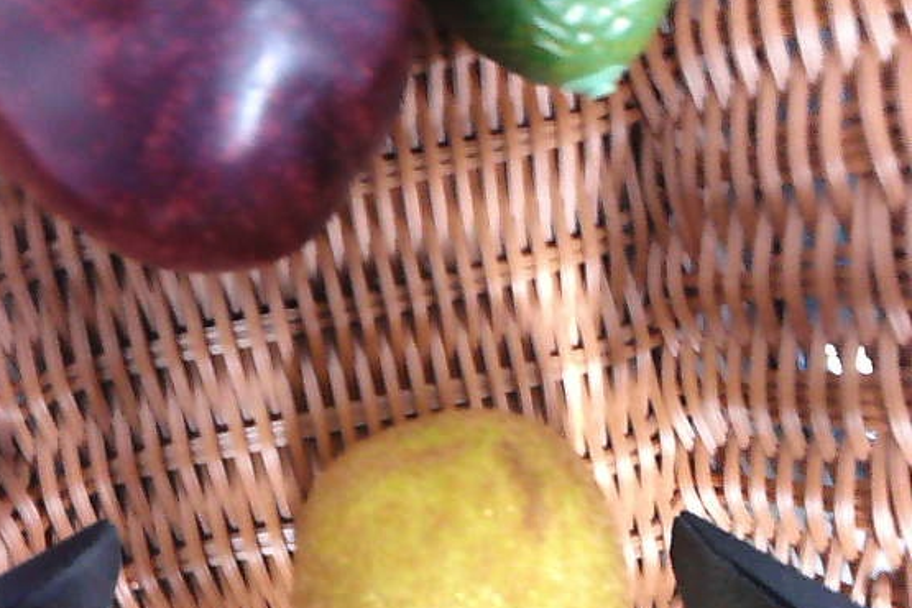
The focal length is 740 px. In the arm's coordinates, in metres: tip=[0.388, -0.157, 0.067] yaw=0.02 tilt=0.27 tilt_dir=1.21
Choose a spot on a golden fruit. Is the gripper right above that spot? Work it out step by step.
Golden fruit: pixel (460, 595)
Where the gripper would land: (404, 536)
Offset right in the picture ≈ 0.006 m
Offset up in the picture ≈ -0.003 m
Picture right, in the arm's axes = (cos(yaw), sin(yaw)) = (cos(0.02), sin(0.02)) = (1.000, 0.020)
Picture up, in the arm's axes = (-sin(yaw), cos(yaw)) = (-0.020, 1.000)
Move = offset right × picture right + offset up × picture up = 0.006 × (1.000, 0.020) + (-0.003) × (-0.020, 1.000) = (0.006, -0.003) m
Target = tip + move = (0.388, -0.157) + (0.006, -0.003) = (0.394, -0.160) m
Length of the move = √(0.006² + (-0.003)²) = 0.007 m
Lined up (within 0.02 m)? 0.007 < 0.02, so yes
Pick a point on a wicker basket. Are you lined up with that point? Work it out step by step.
Wicker basket: pixel (518, 291)
Where the gripper would land: (404, 536)
Offset right in the picture ≈ 0.026 m
Offset up in the picture ≈ 0.039 m
Picture right, in the arm's axes = (cos(yaw), sin(yaw)) = (cos(0.02), sin(0.02)) = (1.000, 0.020)
Picture up, in the arm's axes = (-sin(yaw), cos(yaw)) = (-0.020, 1.000)
Move = offset right × picture right + offset up × picture up = 0.026 × (1.000, 0.020) + 0.039 × (-0.020, 1.000) = (0.025, 0.040) m
Target = tip + move = (0.388, -0.157) + (0.025, 0.040) = (0.413, -0.117) m
Length of the move = √(0.025² + 0.040²) = 0.047 m
Lined up (within 0.02 m)? 0.047 ≥ 0.02, so no
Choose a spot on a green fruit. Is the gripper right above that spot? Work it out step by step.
Green fruit: pixel (559, 12)
Where the gripper would land: (404, 536)
Offset right in the picture ≈ 0.021 m
Offset up in the picture ≈ 0.079 m
Picture right, in the arm's axes = (cos(yaw), sin(yaw)) = (cos(0.02), sin(0.02)) = (1.000, 0.020)
Picture up, in the arm's axes = (-sin(yaw), cos(yaw)) = (-0.020, 1.000)
Move = offset right × picture right + offset up × picture up = 0.021 × (1.000, 0.020) + 0.079 × (-0.020, 1.000) = (0.019, 0.079) m
Target = tip + move = (0.388, -0.157) + (0.019, 0.079) = (0.407, -0.078) m
Length of the move = √(0.019² + 0.079²) = 0.081 m
Lined up (within 0.02 m)? 0.081 ≥ 0.02, so no
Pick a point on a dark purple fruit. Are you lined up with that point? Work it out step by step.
Dark purple fruit: pixel (173, 94)
Where the gripper would land: (404, 536)
Offset right in the picture ≈ -0.029 m
Offset up in the picture ≈ 0.063 m
Picture right, in the arm's axes = (cos(yaw), sin(yaw)) = (cos(0.02), sin(0.02)) = (1.000, 0.020)
Picture up, in the arm's axes = (-sin(yaw), cos(yaw)) = (-0.020, 1.000)
Move = offset right × picture right + offset up × picture up = -0.029 × (1.000, 0.020) + 0.063 × (-0.020, 1.000) = (-0.030, 0.062) m
Target = tip + move = (0.388, -0.157) + (-0.030, 0.062) = (0.358, -0.095) m
Length of the move = √((-0.030)² + 0.062²) = 0.069 m
Lined up (within 0.02 m)? 0.069 ≥ 0.02, so no
